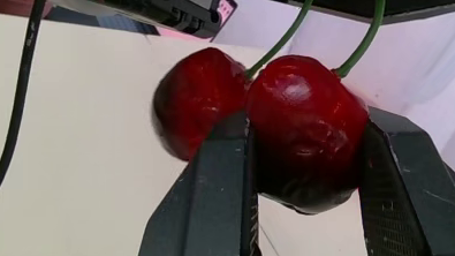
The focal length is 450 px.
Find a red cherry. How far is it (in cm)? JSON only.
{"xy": [205, 88], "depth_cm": 10.1}
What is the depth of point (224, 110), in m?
0.10
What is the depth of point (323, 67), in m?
0.09
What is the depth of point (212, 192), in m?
0.07
